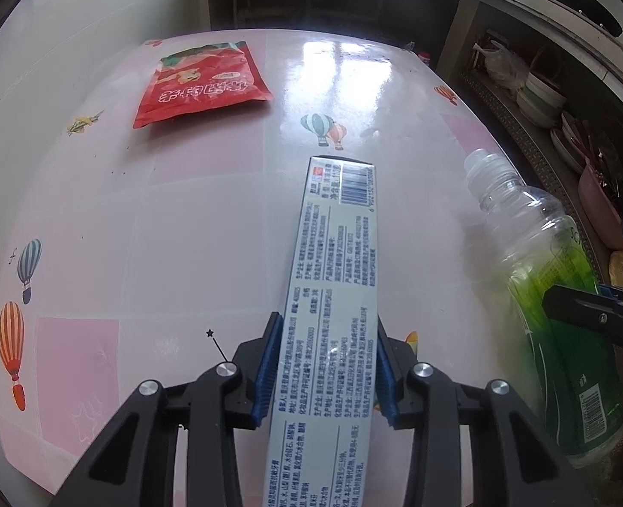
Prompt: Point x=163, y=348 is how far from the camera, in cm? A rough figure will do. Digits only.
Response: 12

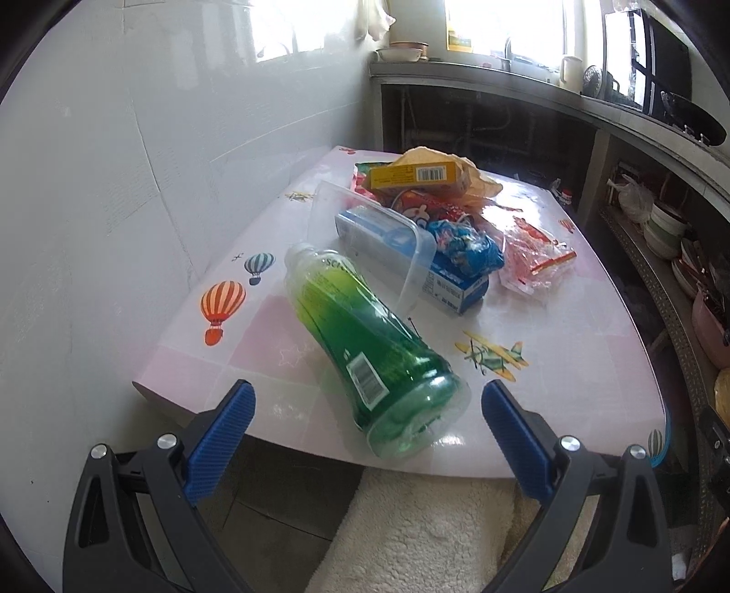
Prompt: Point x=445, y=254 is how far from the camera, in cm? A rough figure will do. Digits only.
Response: 26

